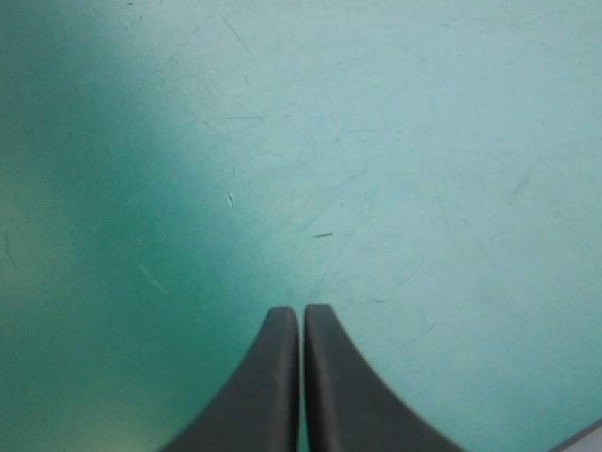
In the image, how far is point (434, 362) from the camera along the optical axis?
24.1 centimetres

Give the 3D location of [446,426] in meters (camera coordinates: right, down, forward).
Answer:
(0.062, 0.086, 0.233)

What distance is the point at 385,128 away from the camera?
0.907 ft

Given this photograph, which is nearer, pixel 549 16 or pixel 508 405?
pixel 508 405

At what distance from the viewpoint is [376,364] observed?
0.243 metres

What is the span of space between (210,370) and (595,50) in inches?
10.00

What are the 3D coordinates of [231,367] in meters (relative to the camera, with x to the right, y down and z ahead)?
(-0.032, 0.065, 0.248)

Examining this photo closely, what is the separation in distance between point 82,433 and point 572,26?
319mm

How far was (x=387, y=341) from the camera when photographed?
9.66 inches

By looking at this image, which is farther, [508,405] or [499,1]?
[499,1]

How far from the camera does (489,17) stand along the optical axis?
0.954ft

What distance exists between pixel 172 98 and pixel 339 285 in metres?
0.139

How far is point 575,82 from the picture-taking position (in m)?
0.275

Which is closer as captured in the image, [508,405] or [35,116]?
[508,405]

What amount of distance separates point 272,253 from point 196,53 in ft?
0.416

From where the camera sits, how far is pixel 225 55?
29.7 cm

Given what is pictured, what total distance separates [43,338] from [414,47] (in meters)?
0.242

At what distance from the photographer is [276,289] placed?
25.7cm

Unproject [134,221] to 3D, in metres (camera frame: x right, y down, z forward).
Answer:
(-0.085, -0.002, 0.272)

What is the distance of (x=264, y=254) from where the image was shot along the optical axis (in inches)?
10.31

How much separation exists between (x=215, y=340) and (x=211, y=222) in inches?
2.30
